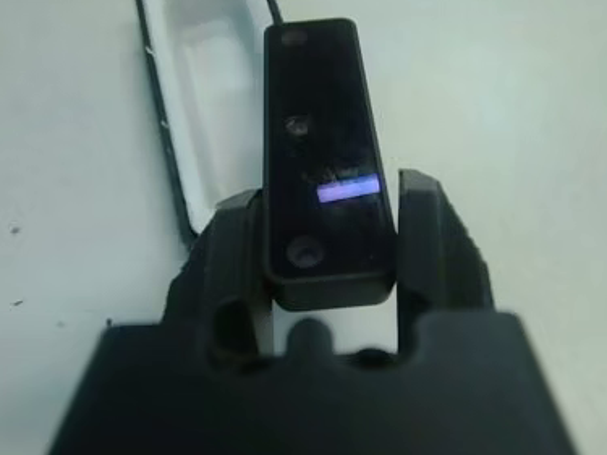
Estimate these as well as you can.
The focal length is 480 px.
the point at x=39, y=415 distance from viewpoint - 148 millimeters
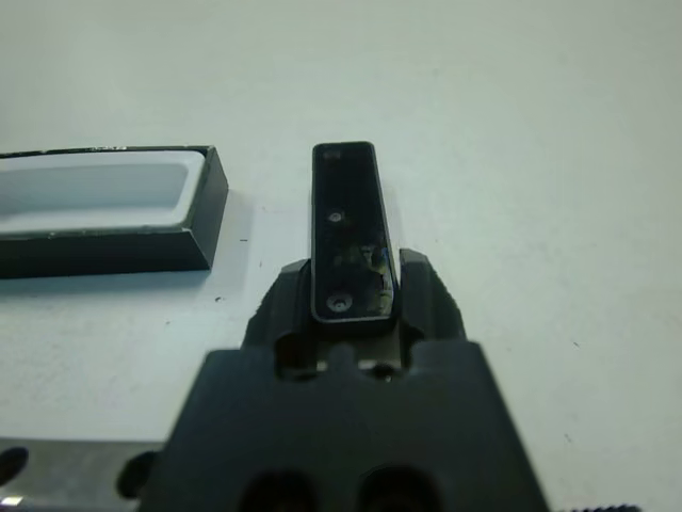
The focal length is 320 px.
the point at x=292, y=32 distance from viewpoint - 230 millimeters
